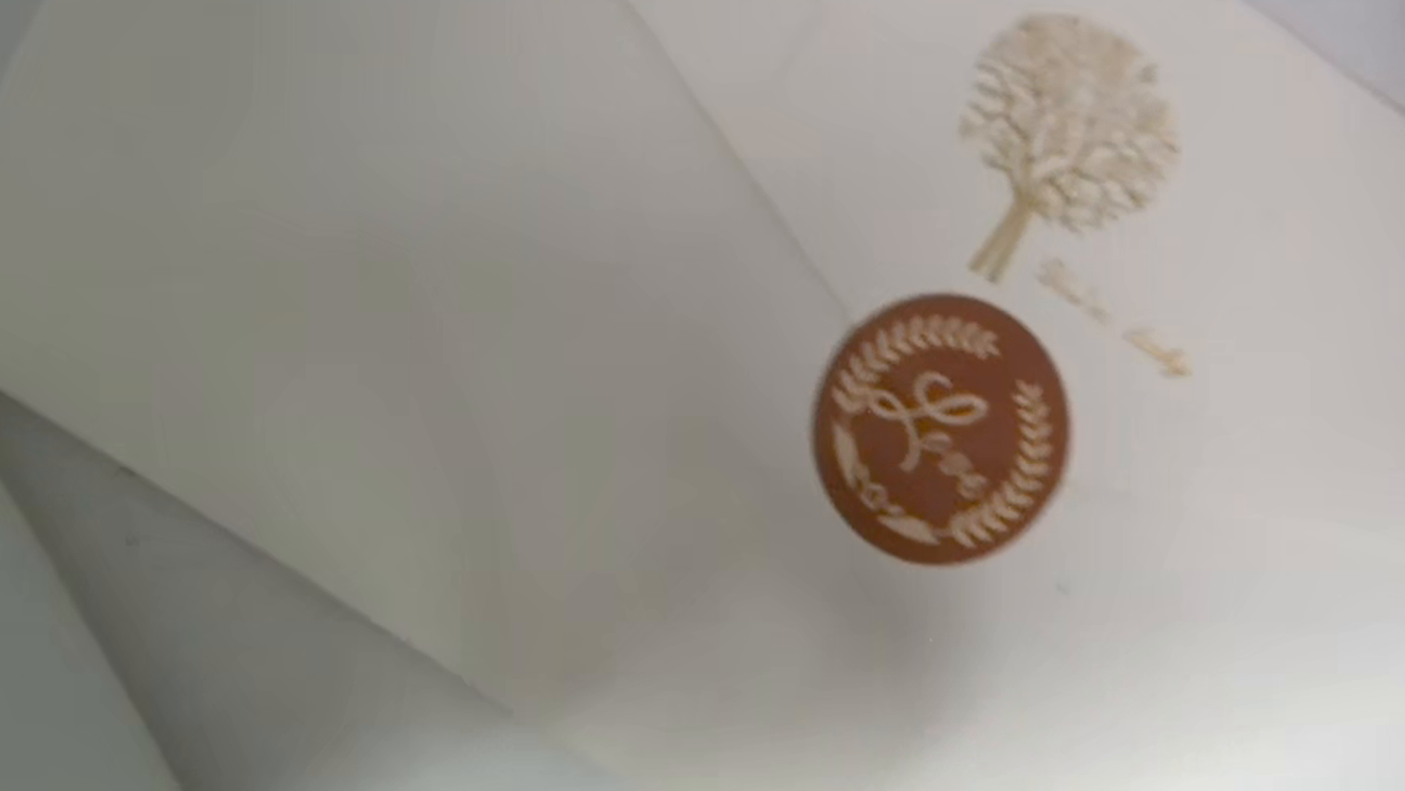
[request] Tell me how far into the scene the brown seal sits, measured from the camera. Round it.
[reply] Approximately 5in
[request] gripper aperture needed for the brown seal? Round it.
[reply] Approximately 1in
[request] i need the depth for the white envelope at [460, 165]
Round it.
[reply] Approximately 5in
